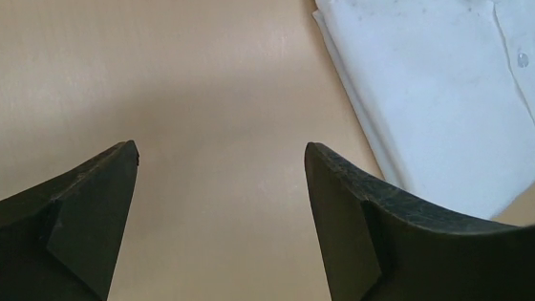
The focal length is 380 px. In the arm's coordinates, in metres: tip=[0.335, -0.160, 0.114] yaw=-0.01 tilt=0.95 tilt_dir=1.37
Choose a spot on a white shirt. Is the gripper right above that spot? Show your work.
White shirt: at (428, 24)
Where the gripper would land: (188, 138)
Offset right in the image ≈ 0.169 m
Offset up in the image ≈ 0.079 m
Image right, in the arm's axes = (cos(yaw), sin(yaw)) = (cos(-0.01), sin(-0.01)) = (1.000, -0.010)
Image up, in the arm's axes = (-sin(yaw), cos(yaw)) = (0.010, 1.000)
Move = offset right · image right + offset up · image up = 0.169 · (1.000, -0.010) + 0.079 · (0.010, 1.000) = (0.170, 0.077) m
Goal = tip + move = (0.335, -0.160) + (0.170, 0.077) = (0.505, -0.083) m
Length of the move = √(0.170² + 0.077²) = 0.187 m
Lined up (within 0.02 m)? 0.187 ≥ 0.02, so no
